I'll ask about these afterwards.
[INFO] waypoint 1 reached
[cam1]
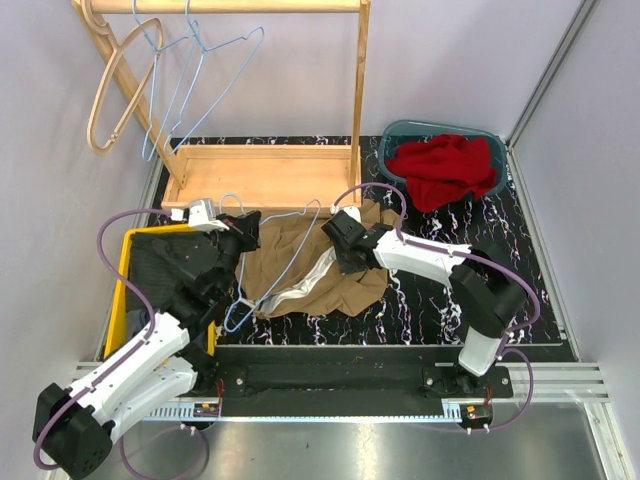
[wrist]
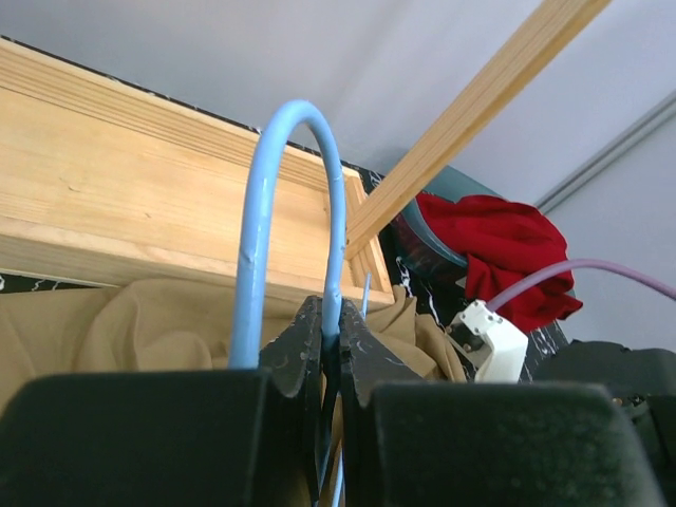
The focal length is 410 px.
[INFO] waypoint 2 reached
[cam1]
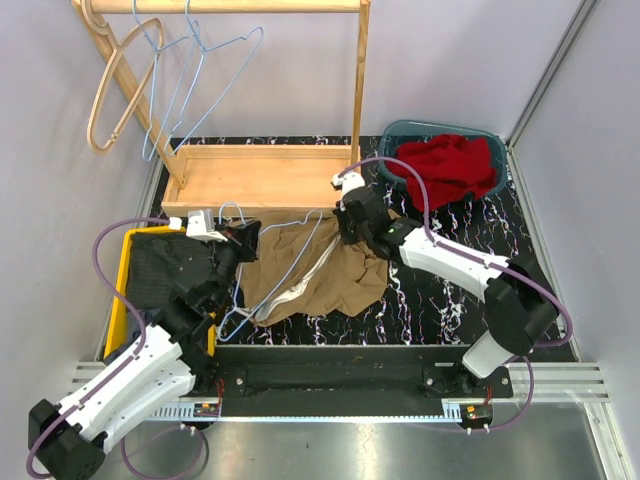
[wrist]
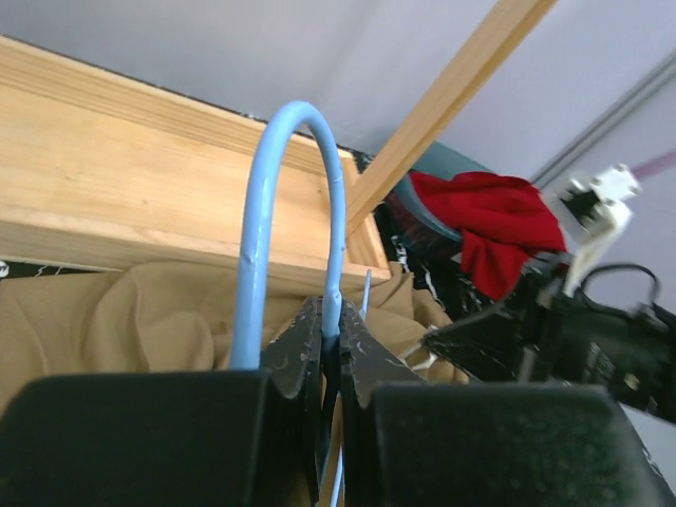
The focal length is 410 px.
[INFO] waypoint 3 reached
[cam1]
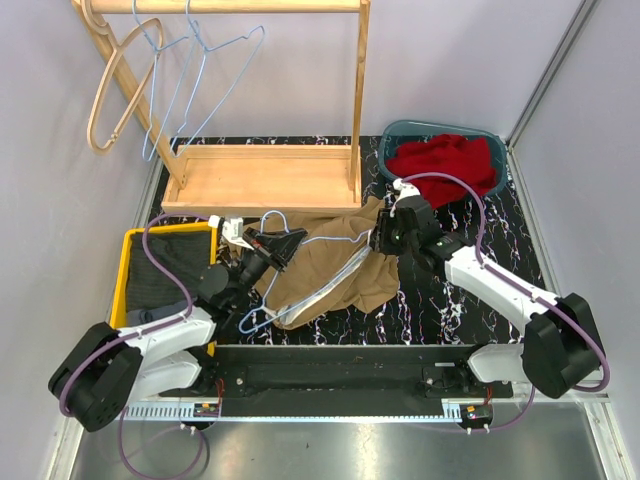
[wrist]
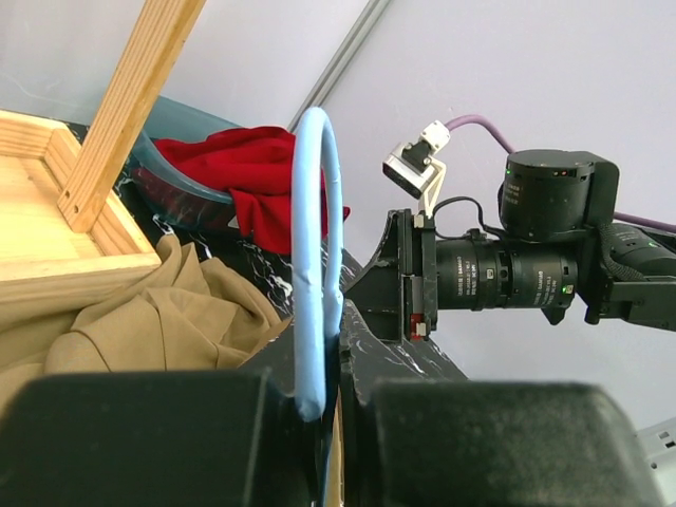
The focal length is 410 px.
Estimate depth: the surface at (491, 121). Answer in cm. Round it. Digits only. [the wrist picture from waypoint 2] 77
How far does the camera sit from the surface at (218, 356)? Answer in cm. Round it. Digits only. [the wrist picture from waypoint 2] 35
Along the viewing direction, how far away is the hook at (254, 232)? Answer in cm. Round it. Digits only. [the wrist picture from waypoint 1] 6
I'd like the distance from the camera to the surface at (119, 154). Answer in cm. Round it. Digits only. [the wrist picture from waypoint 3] 39
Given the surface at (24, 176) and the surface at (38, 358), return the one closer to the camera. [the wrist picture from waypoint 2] surface at (38, 358)
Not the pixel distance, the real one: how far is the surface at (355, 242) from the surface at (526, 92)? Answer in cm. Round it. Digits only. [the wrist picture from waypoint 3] 43
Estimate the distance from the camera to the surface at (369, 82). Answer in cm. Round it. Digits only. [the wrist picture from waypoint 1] 61
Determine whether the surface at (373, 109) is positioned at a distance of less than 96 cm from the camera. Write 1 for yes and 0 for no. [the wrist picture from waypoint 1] 1
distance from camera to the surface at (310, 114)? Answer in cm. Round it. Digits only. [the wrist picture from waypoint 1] 8
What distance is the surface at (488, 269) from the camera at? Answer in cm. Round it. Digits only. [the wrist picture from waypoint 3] 30
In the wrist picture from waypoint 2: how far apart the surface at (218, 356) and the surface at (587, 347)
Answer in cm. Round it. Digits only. 28
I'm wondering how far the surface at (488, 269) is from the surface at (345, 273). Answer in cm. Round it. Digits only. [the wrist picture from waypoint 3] 48
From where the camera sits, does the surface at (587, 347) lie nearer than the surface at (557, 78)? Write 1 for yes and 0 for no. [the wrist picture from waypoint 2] 1
